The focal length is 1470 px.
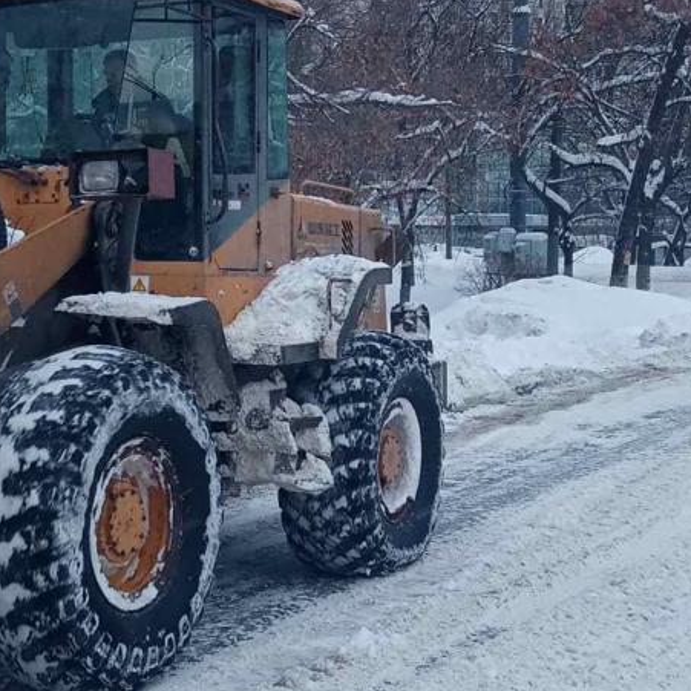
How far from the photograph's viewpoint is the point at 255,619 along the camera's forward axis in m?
6.25

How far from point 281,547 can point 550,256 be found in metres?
18.3

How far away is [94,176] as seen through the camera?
5795mm

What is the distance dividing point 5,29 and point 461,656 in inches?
134

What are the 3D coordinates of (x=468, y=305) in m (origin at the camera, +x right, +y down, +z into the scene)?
(1.53, -0.50, 18.50)

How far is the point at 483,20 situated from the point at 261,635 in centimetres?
2240

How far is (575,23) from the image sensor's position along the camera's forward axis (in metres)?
25.4

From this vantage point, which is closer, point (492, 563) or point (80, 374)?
point (80, 374)

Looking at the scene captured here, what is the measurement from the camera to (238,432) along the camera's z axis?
6.24 m

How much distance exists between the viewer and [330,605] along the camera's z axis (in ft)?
21.3

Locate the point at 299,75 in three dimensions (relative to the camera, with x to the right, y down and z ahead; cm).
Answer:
(-64, -374, 2018)

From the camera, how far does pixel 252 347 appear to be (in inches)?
251

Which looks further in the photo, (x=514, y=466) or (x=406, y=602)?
(x=514, y=466)

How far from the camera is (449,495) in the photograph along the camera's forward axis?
887 centimetres

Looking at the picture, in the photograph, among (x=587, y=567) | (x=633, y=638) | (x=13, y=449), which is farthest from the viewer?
(x=587, y=567)

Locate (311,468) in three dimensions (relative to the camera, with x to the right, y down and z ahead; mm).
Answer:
(-145, 517, 6226)

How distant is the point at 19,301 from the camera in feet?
17.5

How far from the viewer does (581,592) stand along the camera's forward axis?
6698 mm

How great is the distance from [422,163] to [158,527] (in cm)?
1634

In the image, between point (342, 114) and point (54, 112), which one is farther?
point (342, 114)

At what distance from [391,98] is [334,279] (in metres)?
13.3

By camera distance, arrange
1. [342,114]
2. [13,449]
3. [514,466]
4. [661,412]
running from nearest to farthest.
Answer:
[13,449] < [514,466] < [661,412] < [342,114]

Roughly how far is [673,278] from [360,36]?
19.2 metres
